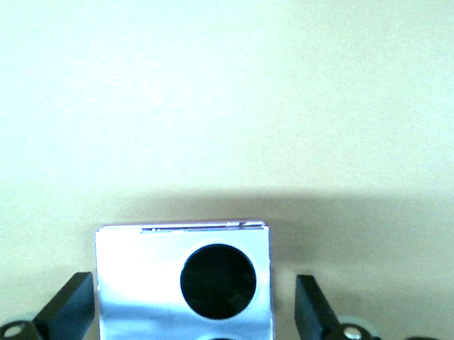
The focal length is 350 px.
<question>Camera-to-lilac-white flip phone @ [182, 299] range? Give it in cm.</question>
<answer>13.4 centimeters</answer>
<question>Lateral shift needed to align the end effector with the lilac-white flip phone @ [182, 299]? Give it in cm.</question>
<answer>0.4 centimeters to the left</answer>
